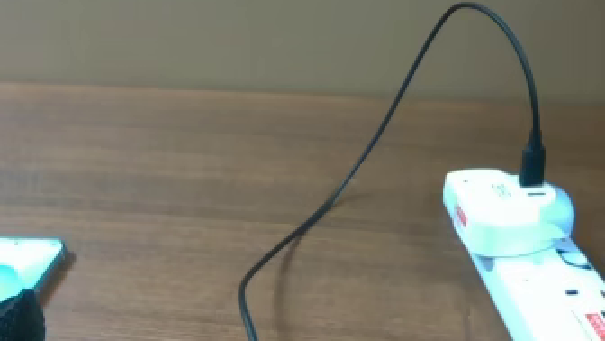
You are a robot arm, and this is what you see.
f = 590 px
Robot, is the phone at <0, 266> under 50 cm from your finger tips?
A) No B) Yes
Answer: B)
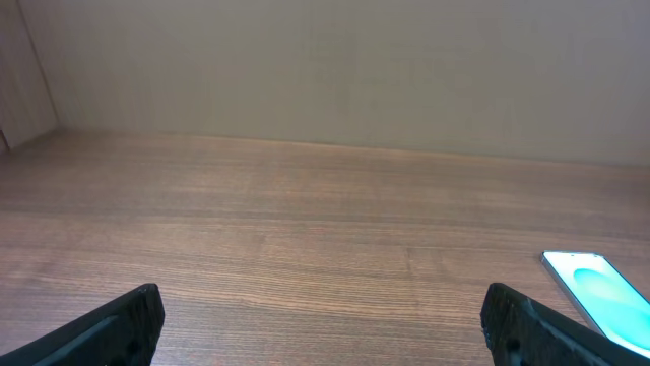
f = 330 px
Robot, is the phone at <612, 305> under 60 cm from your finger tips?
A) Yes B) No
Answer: A)
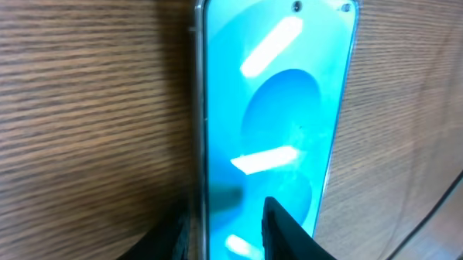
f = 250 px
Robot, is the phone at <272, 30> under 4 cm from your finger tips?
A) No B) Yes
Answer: A)
